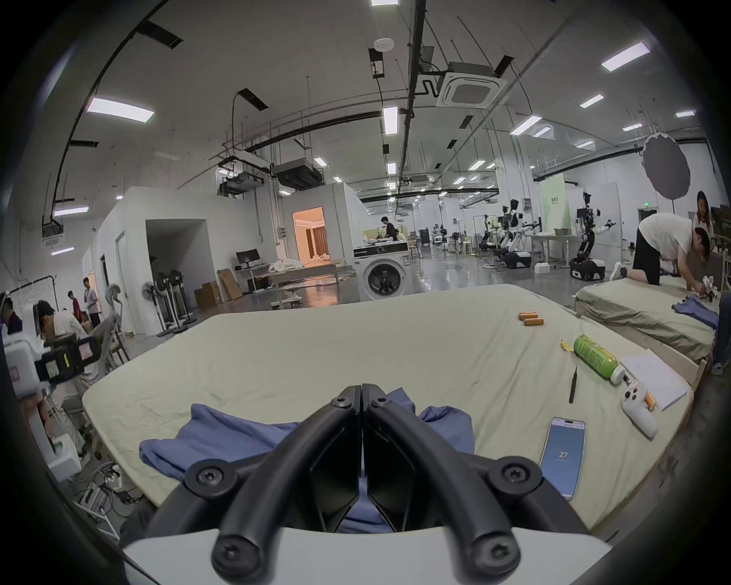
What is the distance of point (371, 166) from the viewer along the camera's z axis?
834.7 centimetres

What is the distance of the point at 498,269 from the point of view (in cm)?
436.5

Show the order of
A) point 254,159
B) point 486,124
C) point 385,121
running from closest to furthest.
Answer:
point 385,121, point 254,159, point 486,124

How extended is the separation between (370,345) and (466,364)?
31.3cm

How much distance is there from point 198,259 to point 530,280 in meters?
7.817

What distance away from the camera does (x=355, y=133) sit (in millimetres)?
6893

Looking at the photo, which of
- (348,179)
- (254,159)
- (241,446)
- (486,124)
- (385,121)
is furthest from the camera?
(348,179)

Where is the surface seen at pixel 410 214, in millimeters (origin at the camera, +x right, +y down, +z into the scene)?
(1754, -3114, 8100)

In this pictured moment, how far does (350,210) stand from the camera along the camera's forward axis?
7.296 metres

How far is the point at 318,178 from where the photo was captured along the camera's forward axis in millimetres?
6444

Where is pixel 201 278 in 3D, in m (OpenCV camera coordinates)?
(-4.634, -0.416, 4.955)

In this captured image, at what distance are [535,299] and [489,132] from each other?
7.843 m

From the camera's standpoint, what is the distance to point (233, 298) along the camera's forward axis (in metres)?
5.217

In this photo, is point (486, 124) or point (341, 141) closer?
point (486, 124)

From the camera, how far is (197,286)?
502.0 centimetres

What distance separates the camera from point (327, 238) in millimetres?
7201

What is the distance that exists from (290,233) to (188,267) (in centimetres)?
367.0

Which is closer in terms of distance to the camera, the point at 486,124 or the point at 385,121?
the point at 385,121

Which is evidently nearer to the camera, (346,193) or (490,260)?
(490,260)

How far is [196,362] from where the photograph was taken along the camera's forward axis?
2.139 feet

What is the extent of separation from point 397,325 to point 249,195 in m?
7.689

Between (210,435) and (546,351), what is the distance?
0.836 metres

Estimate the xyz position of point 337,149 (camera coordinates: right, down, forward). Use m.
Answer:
(-1.219, -6.151, 7.970)
